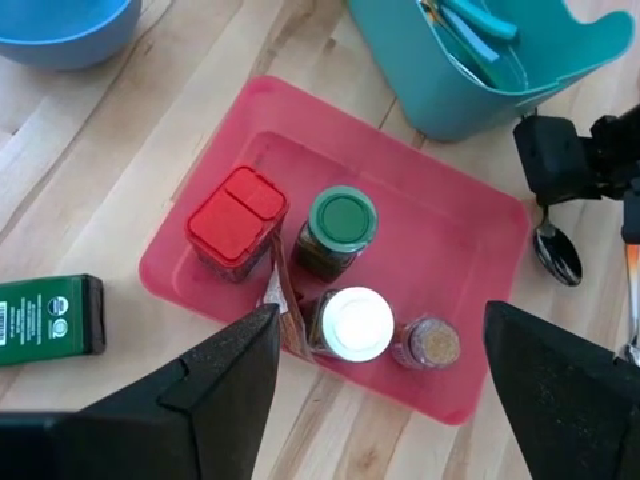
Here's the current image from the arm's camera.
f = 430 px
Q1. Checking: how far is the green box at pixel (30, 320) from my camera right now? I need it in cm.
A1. 30.3 cm.

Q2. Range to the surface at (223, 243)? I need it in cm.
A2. 28.4 cm.

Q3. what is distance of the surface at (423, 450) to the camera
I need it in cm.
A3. 35.0 cm.

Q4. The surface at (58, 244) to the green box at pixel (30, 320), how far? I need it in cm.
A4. 6.8 cm.

